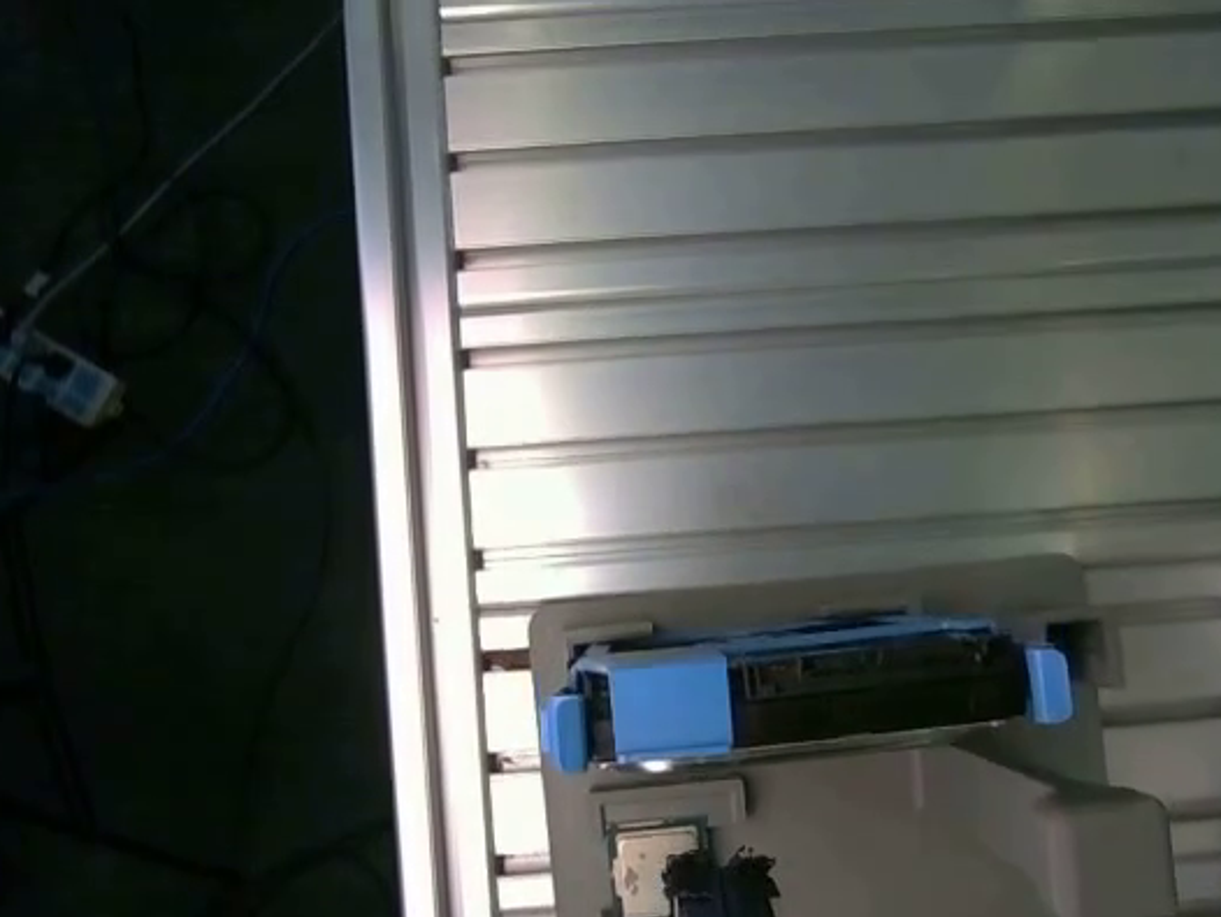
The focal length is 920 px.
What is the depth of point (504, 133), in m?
0.36
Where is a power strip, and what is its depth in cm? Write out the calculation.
Location: (77, 388)
Edge pixels: (18, 389), (48, 340)
Span in the image = sqrt((48 - 18)**2 + (389 - 340)**2) = 57 px
Physical span ~ 7.2 cm
Depth = focal length * physical span / span in the image = 920 * 7.2 / 57 = 116.2 cm
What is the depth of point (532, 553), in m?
0.36
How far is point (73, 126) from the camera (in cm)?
116.5
